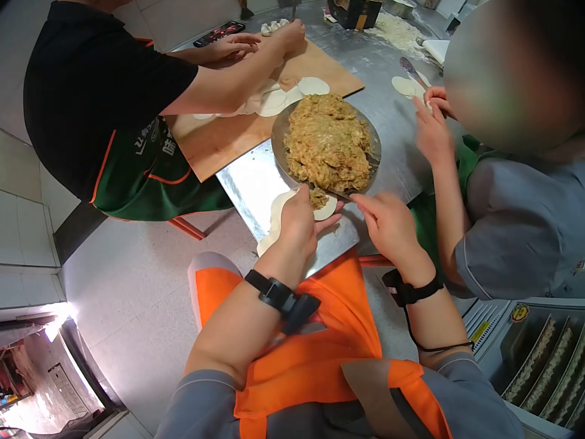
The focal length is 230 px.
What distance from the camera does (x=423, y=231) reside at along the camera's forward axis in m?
0.527

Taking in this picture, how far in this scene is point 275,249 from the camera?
33.5 cm

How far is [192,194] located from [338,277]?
418 millimetres

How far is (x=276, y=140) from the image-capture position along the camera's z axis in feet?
1.448

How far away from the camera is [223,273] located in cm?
62.0

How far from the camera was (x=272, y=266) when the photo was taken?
324 mm

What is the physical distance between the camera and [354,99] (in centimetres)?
51.4

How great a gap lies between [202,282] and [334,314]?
1.161ft

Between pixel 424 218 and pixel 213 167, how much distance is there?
52.3cm

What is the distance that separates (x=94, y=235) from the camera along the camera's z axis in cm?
100.3

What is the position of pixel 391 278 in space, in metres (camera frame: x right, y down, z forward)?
(0.181, 0.104, 0.386)

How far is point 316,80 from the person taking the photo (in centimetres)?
50.7

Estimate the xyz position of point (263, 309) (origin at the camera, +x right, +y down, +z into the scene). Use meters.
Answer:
(-0.039, 0.122, 0.296)

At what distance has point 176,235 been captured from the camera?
1049 mm

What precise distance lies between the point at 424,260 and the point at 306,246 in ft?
0.621

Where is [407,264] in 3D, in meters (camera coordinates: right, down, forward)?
(0.176, 0.067, 0.321)

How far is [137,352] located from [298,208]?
1.217m
